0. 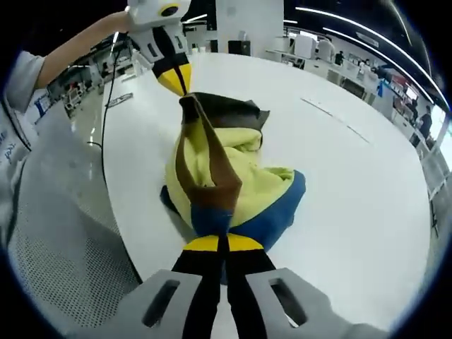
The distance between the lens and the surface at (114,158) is 0.253 m.
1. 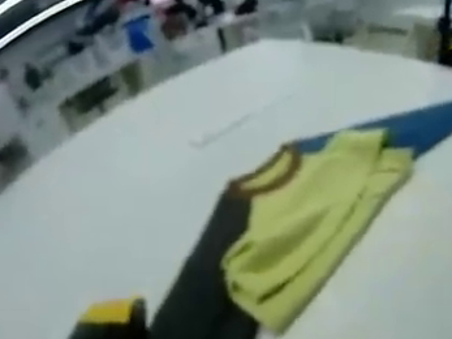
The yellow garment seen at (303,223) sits 0.319 m from the camera.
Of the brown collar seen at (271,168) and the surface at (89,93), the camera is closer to the brown collar seen at (271,168).
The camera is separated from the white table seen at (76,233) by 0.468 m.
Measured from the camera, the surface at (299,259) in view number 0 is 0.137 m away.
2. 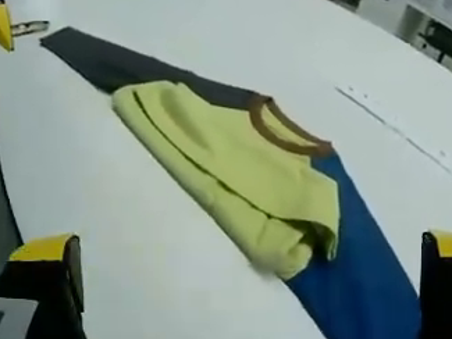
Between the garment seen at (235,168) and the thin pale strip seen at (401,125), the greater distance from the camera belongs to the thin pale strip.
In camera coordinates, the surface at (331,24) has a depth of 0.796 m.
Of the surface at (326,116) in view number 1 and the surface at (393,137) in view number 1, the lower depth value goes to the surface at (393,137) in view number 1.
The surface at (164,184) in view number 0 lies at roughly 0.211 m from the camera.
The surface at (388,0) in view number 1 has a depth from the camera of 3.307 m.
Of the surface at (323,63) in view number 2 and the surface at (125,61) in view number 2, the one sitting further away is the surface at (323,63) in view number 2.
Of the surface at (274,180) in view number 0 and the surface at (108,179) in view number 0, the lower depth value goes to the surface at (274,180) in view number 0.
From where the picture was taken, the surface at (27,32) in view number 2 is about 0.493 m away.
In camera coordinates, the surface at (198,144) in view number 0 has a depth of 0.184 m.
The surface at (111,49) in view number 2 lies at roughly 0.496 m from the camera.
